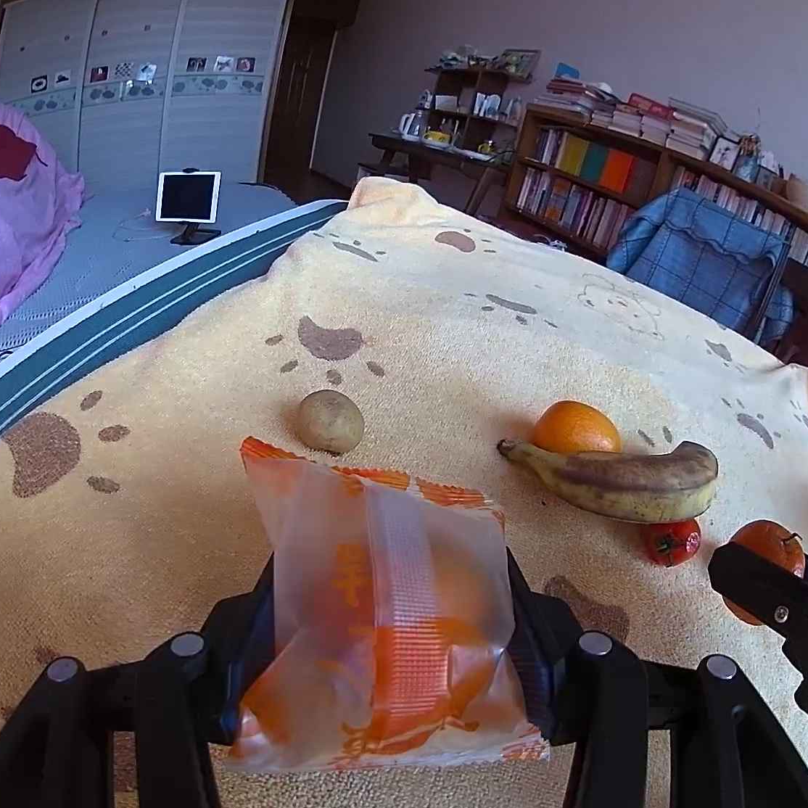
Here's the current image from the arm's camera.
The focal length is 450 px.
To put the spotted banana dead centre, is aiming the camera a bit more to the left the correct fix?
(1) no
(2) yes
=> (1) no
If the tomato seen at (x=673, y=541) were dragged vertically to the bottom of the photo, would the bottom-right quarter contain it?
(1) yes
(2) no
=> (1) yes
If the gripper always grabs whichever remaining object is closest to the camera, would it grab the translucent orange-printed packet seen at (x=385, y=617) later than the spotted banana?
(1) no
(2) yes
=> (1) no
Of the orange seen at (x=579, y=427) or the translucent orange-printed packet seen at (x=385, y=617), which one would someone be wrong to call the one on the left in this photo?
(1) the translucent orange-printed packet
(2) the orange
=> (2) the orange
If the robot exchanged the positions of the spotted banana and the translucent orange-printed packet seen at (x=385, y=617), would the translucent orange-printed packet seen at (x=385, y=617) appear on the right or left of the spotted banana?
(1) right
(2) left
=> (1) right
